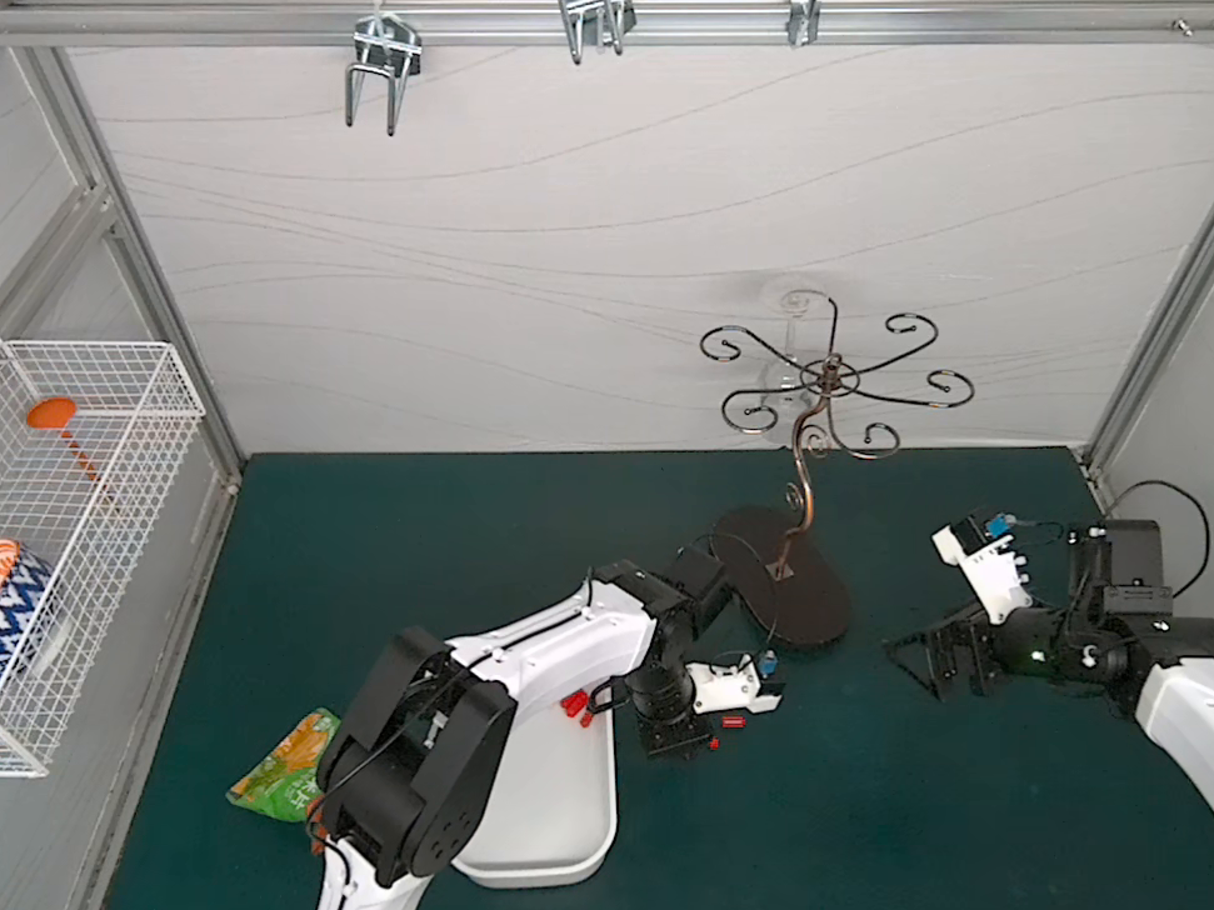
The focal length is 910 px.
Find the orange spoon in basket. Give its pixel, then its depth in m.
(56, 413), 0.812 m
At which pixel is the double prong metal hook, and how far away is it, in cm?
(388, 44), 79.4 cm
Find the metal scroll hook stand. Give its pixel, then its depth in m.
(772, 558), 1.086 m
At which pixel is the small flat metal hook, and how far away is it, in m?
(804, 18), 0.795 m
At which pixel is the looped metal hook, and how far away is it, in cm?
(600, 8), 77.9 cm
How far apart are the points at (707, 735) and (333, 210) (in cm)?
68.6
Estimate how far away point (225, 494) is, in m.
1.25
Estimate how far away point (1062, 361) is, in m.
1.16
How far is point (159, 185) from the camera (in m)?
0.96
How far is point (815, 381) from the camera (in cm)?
86.4
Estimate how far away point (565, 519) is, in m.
1.18
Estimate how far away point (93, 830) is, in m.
0.96
